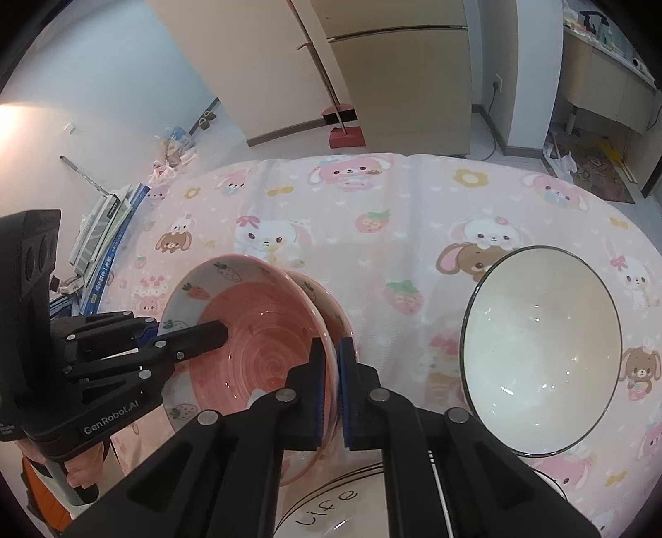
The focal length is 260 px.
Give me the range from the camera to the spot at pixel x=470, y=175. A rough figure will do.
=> 20 cm
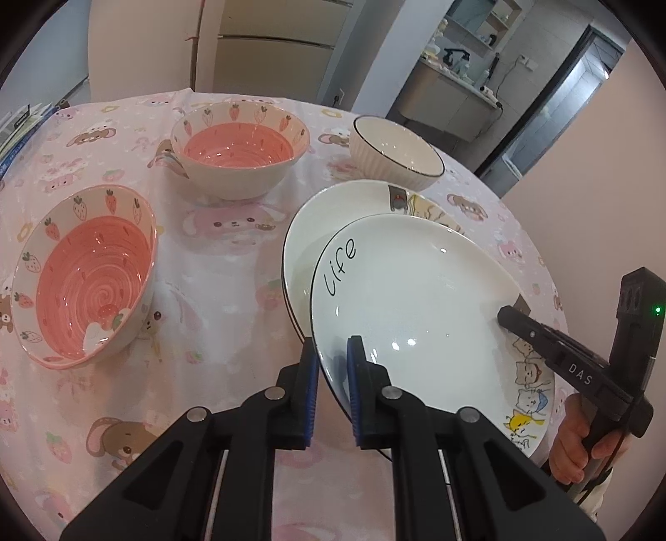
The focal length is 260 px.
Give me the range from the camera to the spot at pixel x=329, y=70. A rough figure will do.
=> 120 cm
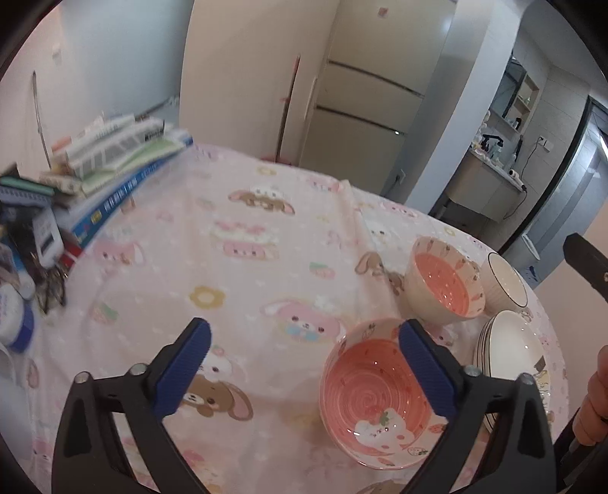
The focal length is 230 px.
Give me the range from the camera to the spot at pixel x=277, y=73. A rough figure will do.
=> 102 cm
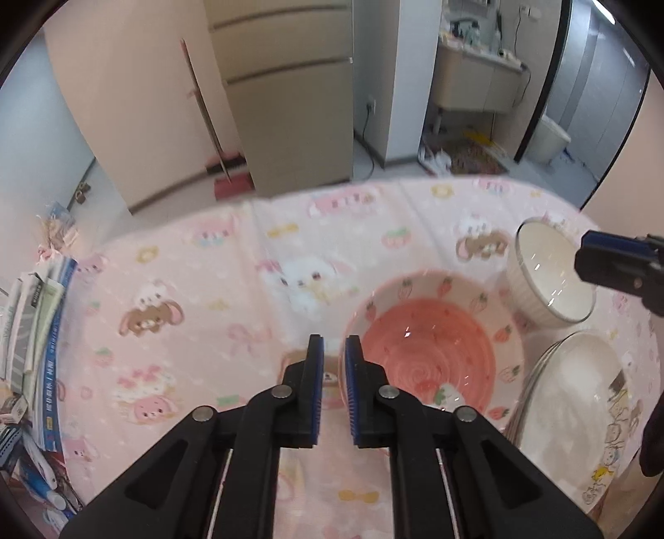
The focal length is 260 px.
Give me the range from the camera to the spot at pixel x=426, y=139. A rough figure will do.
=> 149 cm
